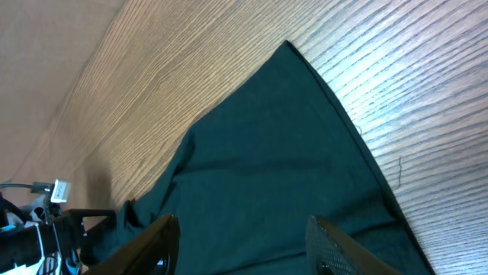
In the photo, the fabric seen at (273,165) is found to the right of the gripper.
